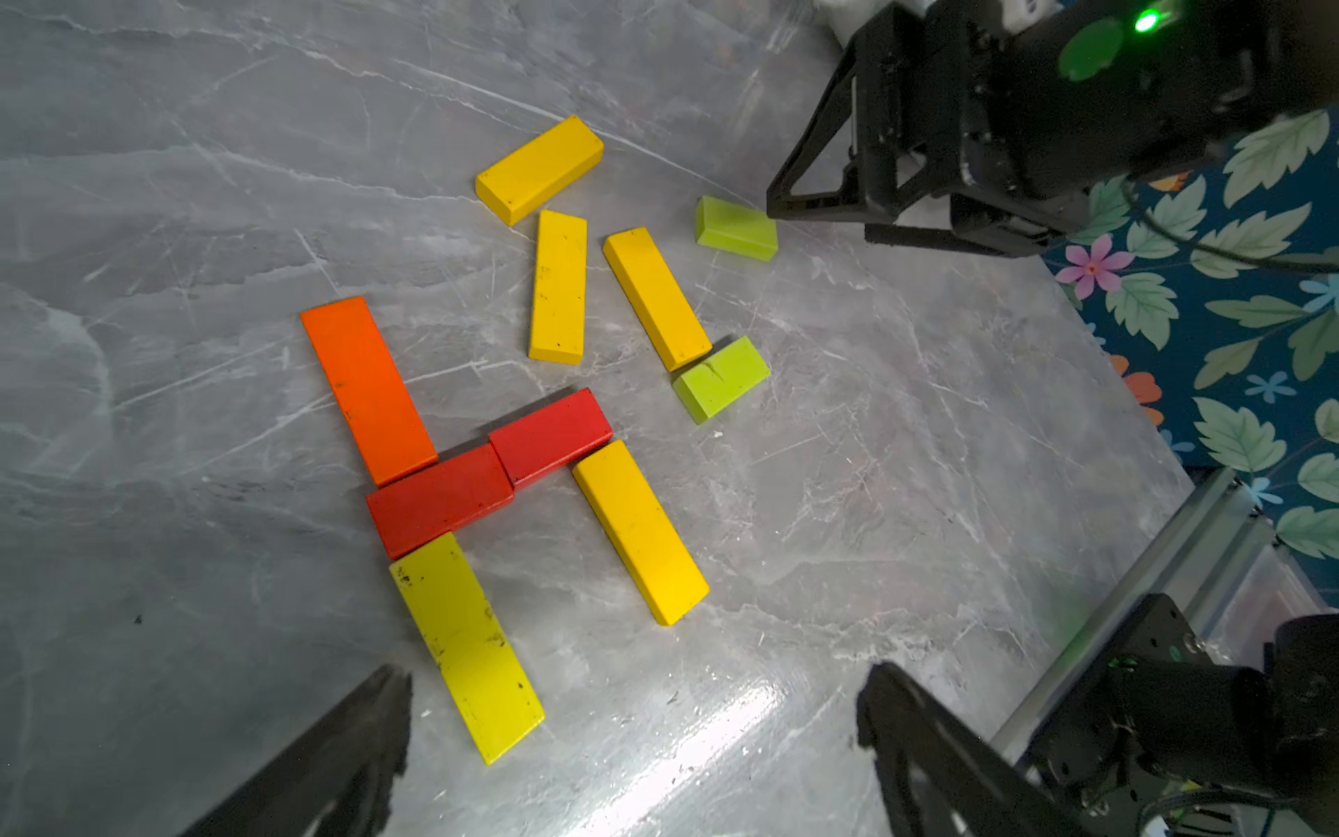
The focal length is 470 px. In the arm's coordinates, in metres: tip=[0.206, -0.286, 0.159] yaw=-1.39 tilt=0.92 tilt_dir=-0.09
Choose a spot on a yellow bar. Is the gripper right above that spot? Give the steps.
Yellow bar: pixel (499, 707)
Going straight down, the gripper lands at: (546, 658)
Gap right in the image ≈ -0.020 m
Gap up in the image ≈ -0.018 m
Image right, in the arm's axes = (cos(yaw), sin(yaw)) = (cos(-1.39), sin(-1.39)) = (0.180, -0.984)
Image up, in the arm's axes = (-sin(yaw), cos(yaw)) = (0.984, 0.180)
Move = gap right * image right + gap up * image up = -0.020 * (0.180, -0.984) + (-0.018) * (0.984, 0.180) = (-0.021, 0.016) m
Goal = tip + move = (0.206, -0.286) + (-0.021, 0.016) = (0.185, -0.270) m
Distance to move = sqrt((-0.021)^2 + 0.016^2) = 0.026 m
Lined up (within 0.02 m)? 0.026 >= 0.02, so no
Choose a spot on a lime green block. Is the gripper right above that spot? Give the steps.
Lime green block: pixel (736, 228)
Going straight down, the gripper lands at: (546, 658)
Gap right in the image ≈ 0.112 m
Gap up in the image ≈ 0.264 m
Image right, in the arm's axes = (cos(yaw), sin(yaw)) = (cos(-1.39), sin(-1.39)) = (0.180, -0.984)
Image up, in the arm's axes = (-sin(yaw), cos(yaw)) = (0.984, 0.180)
Move = gap right * image right + gap up * image up = 0.112 * (0.180, -0.984) + 0.264 * (0.984, 0.180) = (0.280, -0.063) m
Goal = tip + move = (0.206, -0.286) + (0.280, -0.063) = (0.486, -0.349) m
Distance to move = sqrt(0.280^2 + (-0.063)^2) = 0.287 m
Lined up (within 0.02 m)? 0.287 >= 0.02, so no
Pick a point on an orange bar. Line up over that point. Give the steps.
Orange bar: pixel (374, 399)
Going straight down, the gripper lands at: (546, 658)
Gap right in the image ≈ -0.092 m
Gap up in the image ≈ 0.107 m
Image right, in the arm's axes = (cos(yaw), sin(yaw)) = (cos(-1.39), sin(-1.39)) = (0.180, -0.984)
Image up, in the arm's axes = (-sin(yaw), cos(yaw)) = (0.984, 0.180)
Move = gap right * image right + gap up * image up = -0.092 * (0.180, -0.984) + 0.107 * (0.984, 0.180) = (0.089, 0.110) m
Goal = tip + move = (0.206, -0.286) + (0.089, 0.110) = (0.295, -0.176) m
Distance to move = sqrt(0.089^2 + 0.110^2) = 0.141 m
Already lined up (within 0.02 m)? 0.141 >= 0.02, so no
